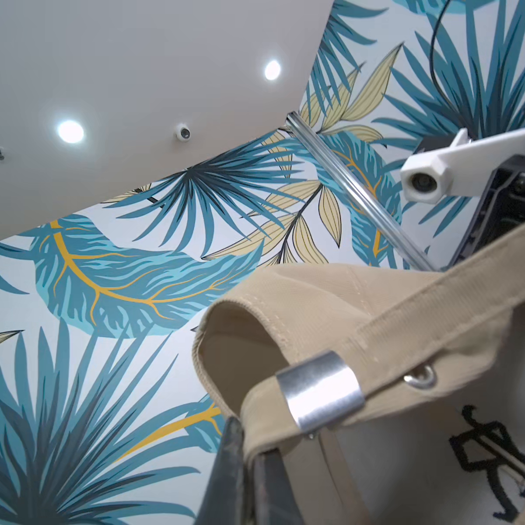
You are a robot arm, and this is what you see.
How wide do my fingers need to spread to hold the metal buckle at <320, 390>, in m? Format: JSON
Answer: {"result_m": 0.020}
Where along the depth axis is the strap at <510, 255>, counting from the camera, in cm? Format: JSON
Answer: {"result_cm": 7.8}
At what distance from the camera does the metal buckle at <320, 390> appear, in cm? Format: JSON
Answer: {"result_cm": 8.0}
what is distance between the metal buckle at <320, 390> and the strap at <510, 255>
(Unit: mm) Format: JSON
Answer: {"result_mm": 61}
